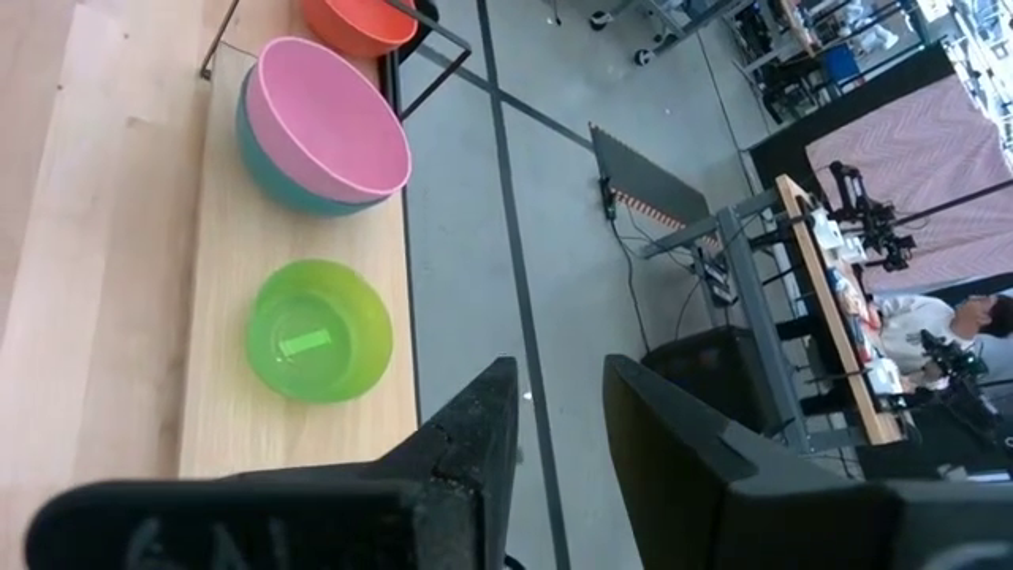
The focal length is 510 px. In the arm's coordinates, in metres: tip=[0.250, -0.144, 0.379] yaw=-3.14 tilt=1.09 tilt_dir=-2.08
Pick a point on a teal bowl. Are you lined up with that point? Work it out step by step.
Teal bowl: pixel (273, 178)
Going straight down, the gripper lands at: (144, 514)
Gap right in the picture ≈ -0.005 m (as if seen from straight overhead; perspective puts the point's pixel right of the landing spot)
Gap up in the picture ≈ 0.243 m
Picture right, in the arm's axes = (cos(yaw), sin(yaw)) = (cos(-3.14), sin(-3.14)) = (-1.000, -0.002)
Picture up, in the arm's axes = (-sin(yaw), cos(yaw)) = (0.002, -1.000)
Move = gap right × picture right + gap up × picture up = -0.005 × (-1.000, -0.002) + 0.243 × (0.002, -1.000) = (0.005, -0.243) m
Goal = tip + move = (0.250, -0.144) + (0.005, -0.243) = (0.255, -0.387) m
Length of the move = √(0.005² + (-0.243)²) = 0.243 m
Lined up (within 0.02 m)? 0.243 ≥ 0.02, so no
